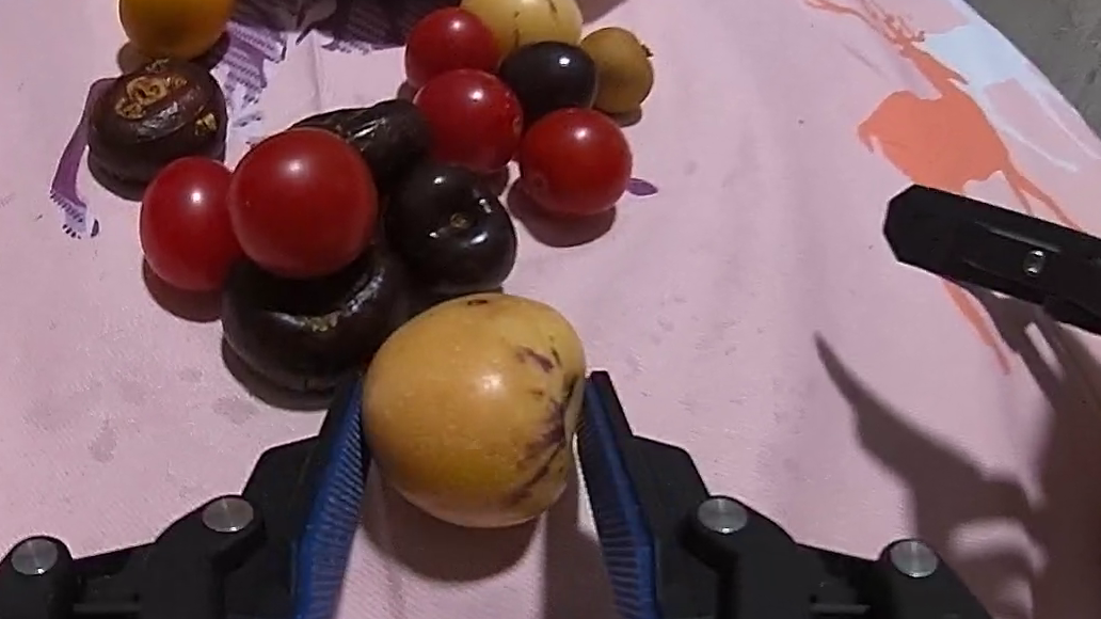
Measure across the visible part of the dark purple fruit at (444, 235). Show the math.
True size: about 2.5 cm
Endpoints: (406, 263), (498, 198)
Apparent size = sqrt((498 - 406)^2 + (263 - 198)^2) = 113 px
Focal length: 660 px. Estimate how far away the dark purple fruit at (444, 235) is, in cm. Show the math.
Depth = focal length * true size / apparent size = 660 * 2.5 / 113 = 14.6 cm
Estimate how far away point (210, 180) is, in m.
0.138
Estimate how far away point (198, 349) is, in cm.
13.8
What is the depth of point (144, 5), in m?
0.181
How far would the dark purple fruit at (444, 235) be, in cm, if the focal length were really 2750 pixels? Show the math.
Depth = focal length * true size / apparent size = 2750 * 2.5 / 113 = 60.8 cm
